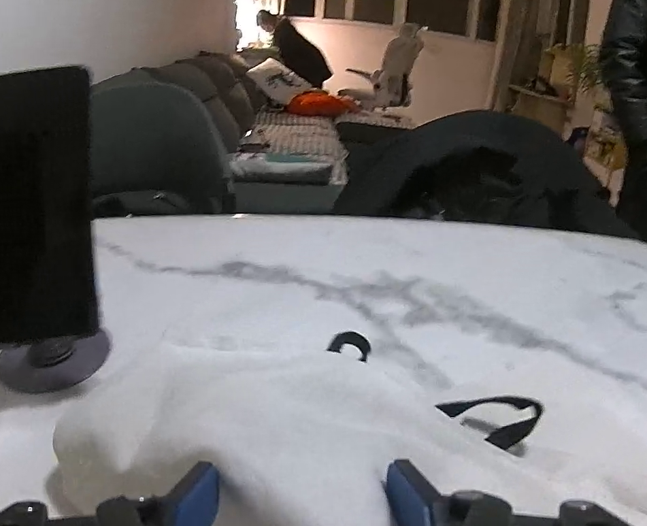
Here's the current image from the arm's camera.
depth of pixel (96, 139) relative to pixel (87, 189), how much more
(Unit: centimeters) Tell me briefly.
Pixel (96, 139) is farther from the camera than pixel (87, 189) by 81.0 centimeters.
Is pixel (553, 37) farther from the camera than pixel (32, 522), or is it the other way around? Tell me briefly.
Between pixel (553, 37) and pixel (32, 522), the one lying at greater depth is pixel (553, 37).
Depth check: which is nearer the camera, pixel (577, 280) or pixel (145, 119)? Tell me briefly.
Between pixel (145, 119) and pixel (577, 280), the nearer to the camera turns out to be pixel (577, 280).
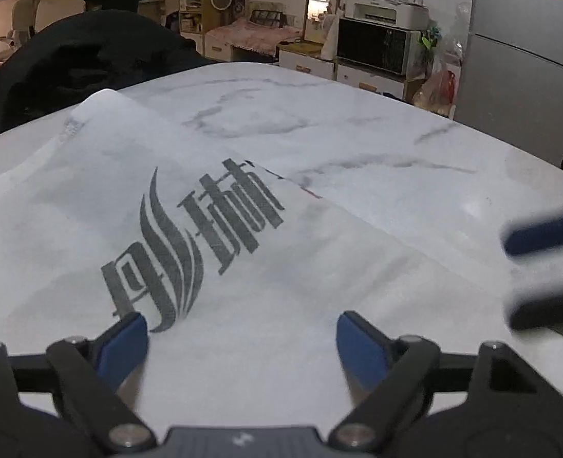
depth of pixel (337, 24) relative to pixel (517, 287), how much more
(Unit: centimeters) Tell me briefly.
Pixel (337, 24) is farther from the camera than pixel (517, 287) by 181.4 centimeters.
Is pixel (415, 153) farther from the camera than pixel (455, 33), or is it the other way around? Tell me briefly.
Between pixel (415, 153) and pixel (455, 33), the one lying at greater depth is pixel (455, 33).
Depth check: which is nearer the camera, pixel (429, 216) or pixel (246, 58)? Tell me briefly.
Between pixel (246, 58) and pixel (429, 216), the nearer to the camera turns out to be pixel (429, 216).
